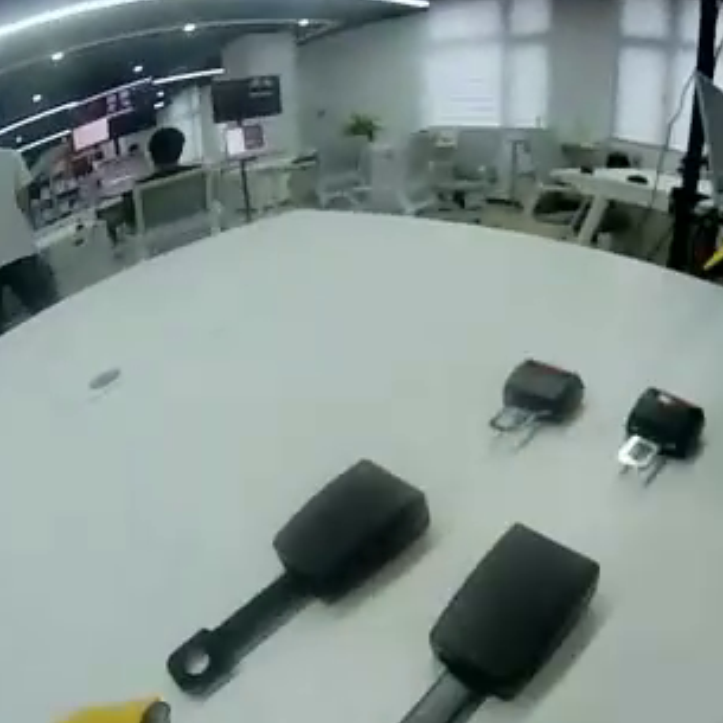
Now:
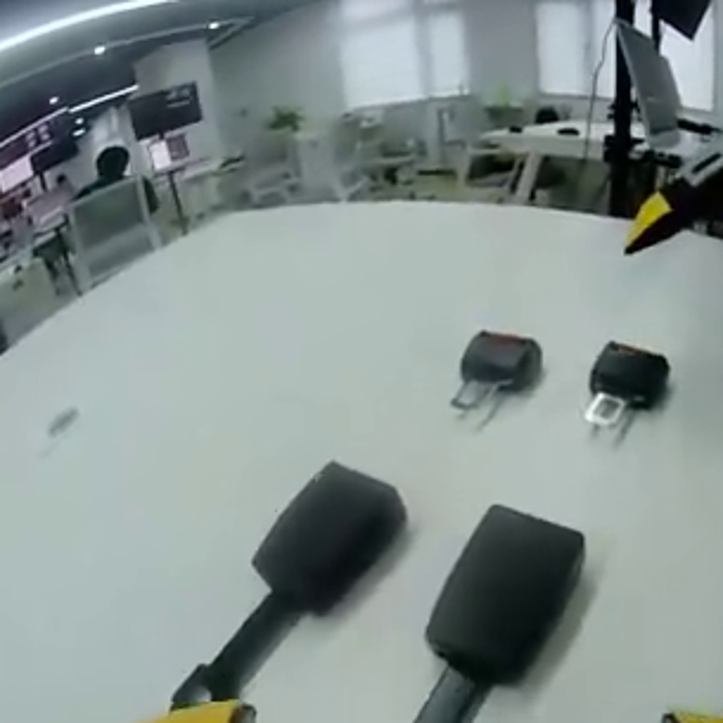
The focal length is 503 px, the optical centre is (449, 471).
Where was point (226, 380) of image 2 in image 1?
[273, 367]
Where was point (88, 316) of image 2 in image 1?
[143, 285]
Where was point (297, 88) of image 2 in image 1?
[377, 98]
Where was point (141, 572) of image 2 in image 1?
[161, 533]
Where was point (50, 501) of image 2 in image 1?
[82, 452]
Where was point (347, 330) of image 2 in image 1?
[397, 339]
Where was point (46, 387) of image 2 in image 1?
[93, 345]
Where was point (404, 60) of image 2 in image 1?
[485, 85]
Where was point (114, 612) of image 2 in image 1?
[128, 567]
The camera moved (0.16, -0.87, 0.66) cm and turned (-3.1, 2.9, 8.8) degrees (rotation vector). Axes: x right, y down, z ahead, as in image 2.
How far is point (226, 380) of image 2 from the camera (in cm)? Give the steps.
Same point in image 1: (273, 367)
Lens distortion: too large to triangulate
Depth by eye ≈ 39.1 cm
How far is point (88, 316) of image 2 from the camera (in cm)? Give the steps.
Same point in image 1: (143, 285)
Lens distortion: too large to triangulate
Depth by eye ≈ 59.4 cm
